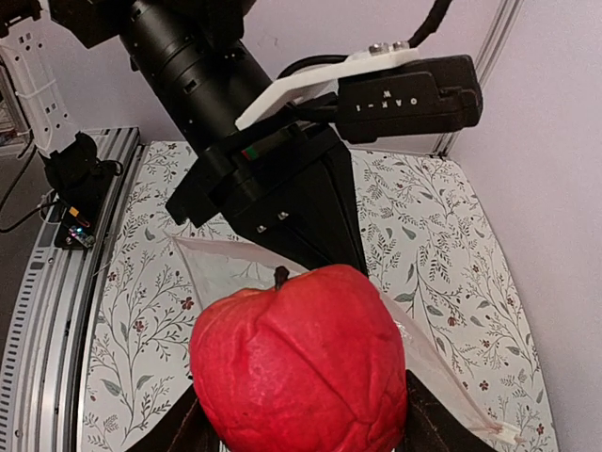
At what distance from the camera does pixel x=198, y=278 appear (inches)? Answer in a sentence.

The range from the camera to pixel x=198, y=278 is 17.4in.

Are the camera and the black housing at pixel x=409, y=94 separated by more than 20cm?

nope

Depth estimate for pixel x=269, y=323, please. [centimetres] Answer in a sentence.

Along the camera's viewing axis, pixel x=269, y=323 is 7.6cm out.

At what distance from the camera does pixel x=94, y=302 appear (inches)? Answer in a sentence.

In this image, the depth of pixel x=94, y=302 is roughly 15.3in.

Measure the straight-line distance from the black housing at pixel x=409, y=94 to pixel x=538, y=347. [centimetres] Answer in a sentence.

In the real scene, the black housing at pixel x=409, y=94 and pixel x=538, y=347 are separated by 58.1cm, point to point.

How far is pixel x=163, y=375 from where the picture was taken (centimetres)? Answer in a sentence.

Measured from the camera, pixel x=163, y=375 is 35.0cm away.

